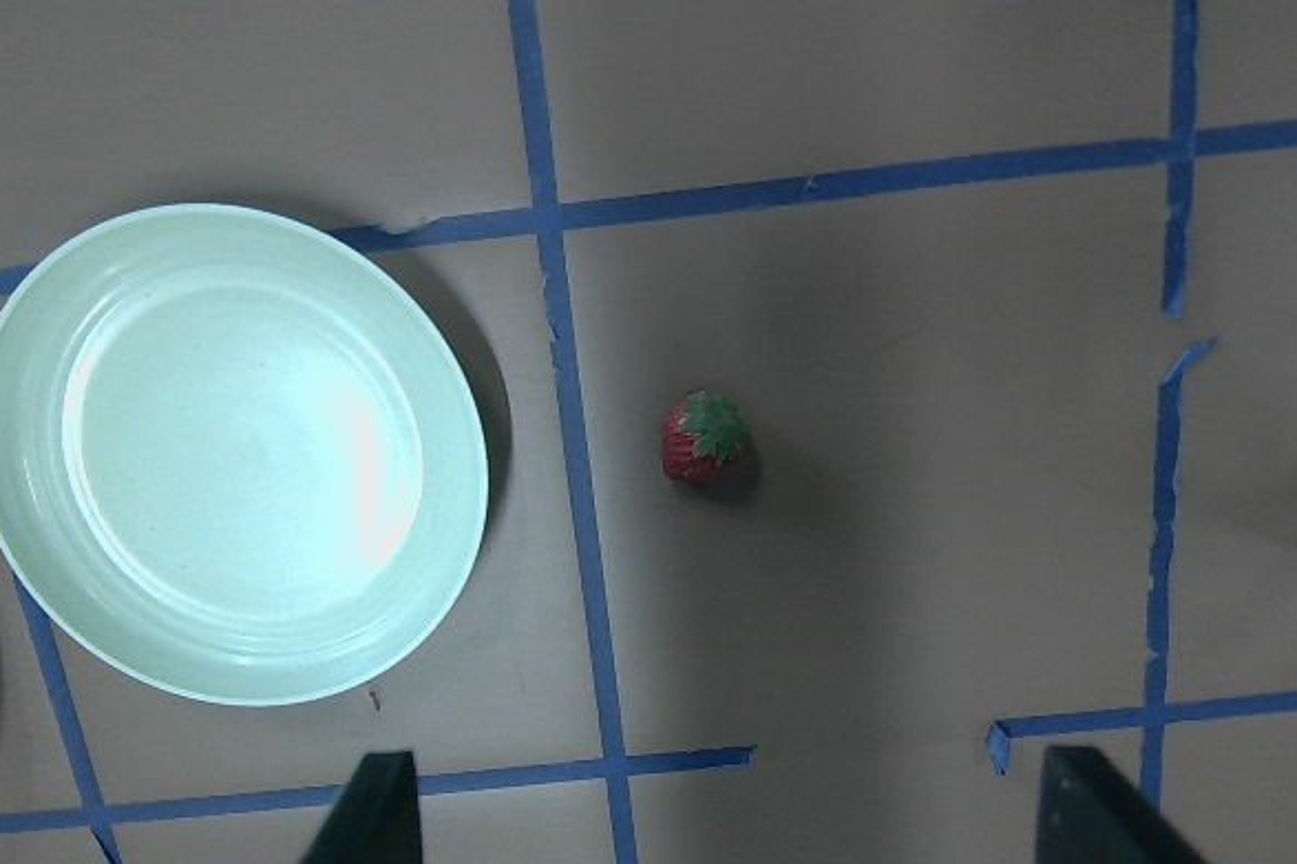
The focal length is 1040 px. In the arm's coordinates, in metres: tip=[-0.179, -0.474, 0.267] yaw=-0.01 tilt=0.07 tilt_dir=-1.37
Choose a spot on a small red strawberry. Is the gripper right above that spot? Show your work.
Small red strawberry: at (705, 432)
Spot straight below the gripper: (687, 459)
Gap right in the picture ≈ 0.007 m
Gap up in the picture ≈ 0.010 m
Picture right, in the arm's axes = (cos(yaw), sin(yaw)) = (cos(-0.01), sin(-0.01)) = (1.000, -0.010)
Picture up, in the arm's axes = (-sin(yaw), cos(yaw)) = (0.010, 1.000)
Move = gap right × picture right + gap up × picture up = 0.007 × (1.000, -0.010) + 0.010 × (0.010, 1.000) = (0.007, 0.010) m
Target = tip + move = (-0.179, -0.474) + (0.007, 0.010) = (-0.172, -0.464) m
Length of the move = √(0.007² + 0.010²) = 0.012 m
Lined up (within 0.02 m)? 0.012 < 0.02, so yes
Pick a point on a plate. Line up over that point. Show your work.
Plate: at (228, 454)
Spot straight below the gripper: (687, 459)
Gap right in the picture ≈ -0.182 m
Gap up in the picture ≈ 0.000 m
Picture right, in the arm's axes = (cos(yaw), sin(yaw)) = (cos(-0.01), sin(-0.01)) = (1.000, -0.010)
Picture up, in the arm's axes = (-sin(yaw), cos(yaw)) = (0.010, 1.000)
Move = gap right × picture right + gap up × picture up = -0.182 × (1.000, -0.010) + 0.000 × (0.010, 1.000) = (-0.182, 0.002) m
Target = tip + move = (-0.179, -0.474) + (-0.182, 0.002) = (-0.361, -0.472) m
Length of the move = √((-0.182)² + 0.002²) = 0.182 m
Lined up before moving (within 0.02 m)? 0.182 ≥ 0.02, so no
